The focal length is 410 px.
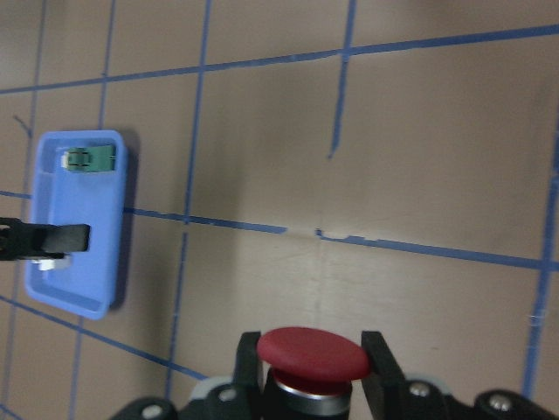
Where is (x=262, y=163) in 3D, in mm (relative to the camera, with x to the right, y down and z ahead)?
(-27, -67, 581)

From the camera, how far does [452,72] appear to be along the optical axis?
0.458 metres

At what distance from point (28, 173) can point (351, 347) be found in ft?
3.101

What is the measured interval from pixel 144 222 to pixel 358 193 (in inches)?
15.13

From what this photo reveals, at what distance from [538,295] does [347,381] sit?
37.1cm

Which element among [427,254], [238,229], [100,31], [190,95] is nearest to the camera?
[427,254]

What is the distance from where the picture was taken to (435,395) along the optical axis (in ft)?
0.361

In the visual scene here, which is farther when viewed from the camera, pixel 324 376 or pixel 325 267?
pixel 325 267

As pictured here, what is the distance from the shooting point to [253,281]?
583 mm

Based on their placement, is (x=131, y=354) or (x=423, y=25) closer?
(x=423, y=25)

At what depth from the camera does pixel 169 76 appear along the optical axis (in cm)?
67.8

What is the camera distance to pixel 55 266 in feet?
2.547

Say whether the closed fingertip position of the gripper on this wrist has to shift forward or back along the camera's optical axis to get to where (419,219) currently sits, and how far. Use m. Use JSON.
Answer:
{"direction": "forward", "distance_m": 0.311}

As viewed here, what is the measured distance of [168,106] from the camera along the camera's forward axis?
67.8 centimetres

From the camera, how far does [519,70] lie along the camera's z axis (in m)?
0.424

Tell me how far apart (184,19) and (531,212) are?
576mm

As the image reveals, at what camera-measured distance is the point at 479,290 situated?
43.9 centimetres

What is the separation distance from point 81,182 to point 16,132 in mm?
276

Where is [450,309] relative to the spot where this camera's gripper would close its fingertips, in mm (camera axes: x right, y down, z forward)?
(177, 53, 293)

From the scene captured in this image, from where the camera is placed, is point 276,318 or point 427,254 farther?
point 276,318

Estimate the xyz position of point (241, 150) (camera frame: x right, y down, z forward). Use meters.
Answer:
(-0.059, -0.087, 0.600)

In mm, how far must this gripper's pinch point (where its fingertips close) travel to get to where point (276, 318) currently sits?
413

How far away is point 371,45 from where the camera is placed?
505 millimetres

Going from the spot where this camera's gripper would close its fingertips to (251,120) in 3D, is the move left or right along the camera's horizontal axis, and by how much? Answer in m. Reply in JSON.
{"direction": "left", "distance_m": 0.055}

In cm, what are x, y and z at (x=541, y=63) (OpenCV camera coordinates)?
(26.7, -15.0, 41.4)

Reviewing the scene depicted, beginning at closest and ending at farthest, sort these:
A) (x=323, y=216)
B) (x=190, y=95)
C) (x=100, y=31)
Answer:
(x=323, y=216) < (x=190, y=95) < (x=100, y=31)

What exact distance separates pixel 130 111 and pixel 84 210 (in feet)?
0.704
